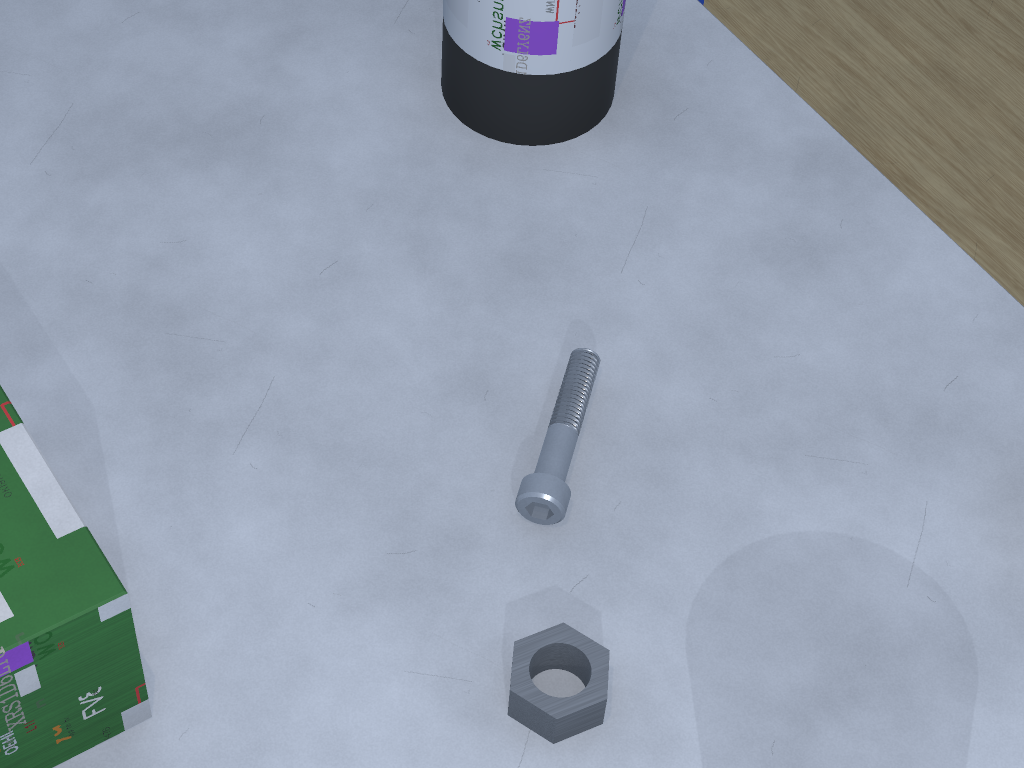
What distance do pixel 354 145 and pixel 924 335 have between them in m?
0.249

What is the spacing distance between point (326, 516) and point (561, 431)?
0.297 ft

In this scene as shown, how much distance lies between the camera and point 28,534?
0.584m

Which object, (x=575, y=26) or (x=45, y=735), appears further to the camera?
(x=575, y=26)

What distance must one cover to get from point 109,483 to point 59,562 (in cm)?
11.5

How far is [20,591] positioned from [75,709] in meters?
0.052

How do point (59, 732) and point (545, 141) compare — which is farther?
point (545, 141)

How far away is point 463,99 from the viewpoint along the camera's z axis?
808mm

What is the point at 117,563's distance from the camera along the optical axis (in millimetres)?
670

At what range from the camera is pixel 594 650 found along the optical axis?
637mm

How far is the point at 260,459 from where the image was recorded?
701 mm

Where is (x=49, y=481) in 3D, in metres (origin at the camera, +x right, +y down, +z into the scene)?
(-0.145, 0.030, 0.597)

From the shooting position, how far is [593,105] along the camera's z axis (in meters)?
0.809

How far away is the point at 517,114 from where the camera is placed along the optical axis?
79.9 cm

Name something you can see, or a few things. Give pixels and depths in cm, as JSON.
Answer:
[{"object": "bolt", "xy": [559, 444], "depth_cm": 69.3}]

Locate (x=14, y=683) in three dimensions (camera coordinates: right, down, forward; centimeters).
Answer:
(-14.9, 9.0, 57.2)

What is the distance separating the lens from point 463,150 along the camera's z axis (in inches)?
31.83

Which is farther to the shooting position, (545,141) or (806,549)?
(545,141)
